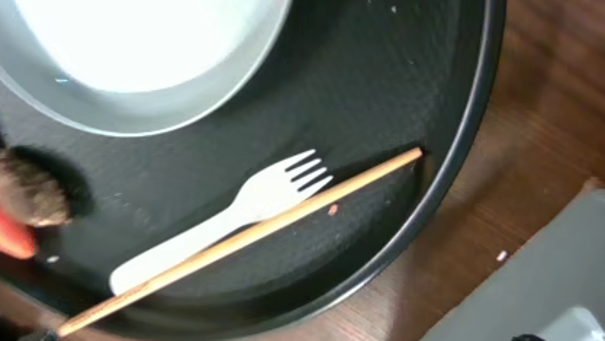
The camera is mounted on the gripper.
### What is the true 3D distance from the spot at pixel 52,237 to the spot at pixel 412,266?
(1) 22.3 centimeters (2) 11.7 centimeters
1

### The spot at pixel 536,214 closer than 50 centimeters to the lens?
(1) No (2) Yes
2

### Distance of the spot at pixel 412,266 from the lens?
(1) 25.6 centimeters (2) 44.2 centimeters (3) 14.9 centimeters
1

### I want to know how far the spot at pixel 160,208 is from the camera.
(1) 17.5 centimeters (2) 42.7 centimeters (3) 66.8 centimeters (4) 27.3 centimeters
4

